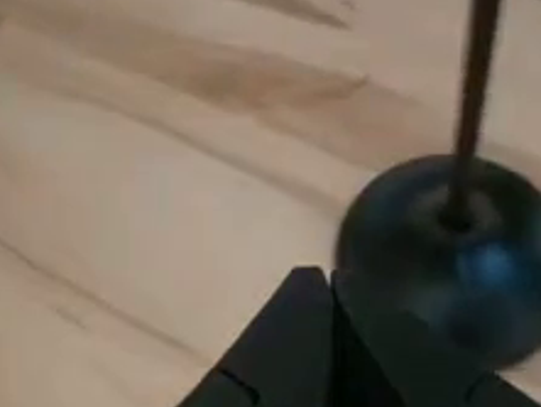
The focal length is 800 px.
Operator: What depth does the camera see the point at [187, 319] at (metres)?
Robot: 0.25
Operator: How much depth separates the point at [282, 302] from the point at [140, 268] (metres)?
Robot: 0.16
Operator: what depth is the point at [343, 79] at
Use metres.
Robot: 0.28
